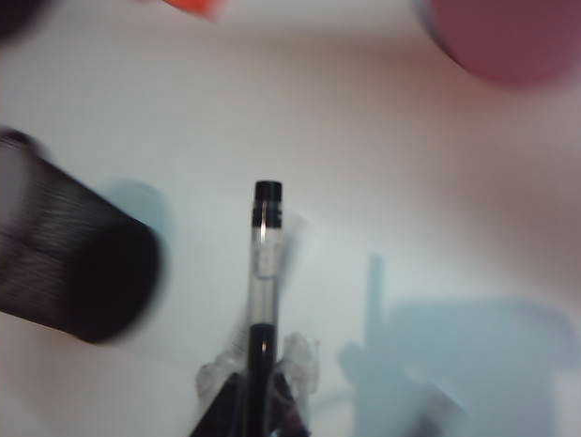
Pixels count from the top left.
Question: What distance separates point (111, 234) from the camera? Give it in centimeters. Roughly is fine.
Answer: 25 cm

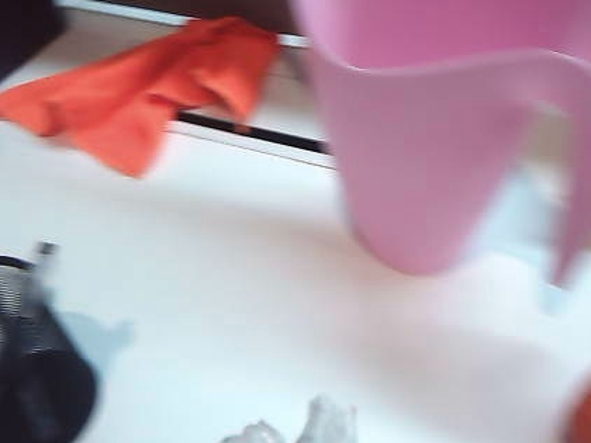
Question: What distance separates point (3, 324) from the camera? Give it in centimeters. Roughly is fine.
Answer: 37 cm

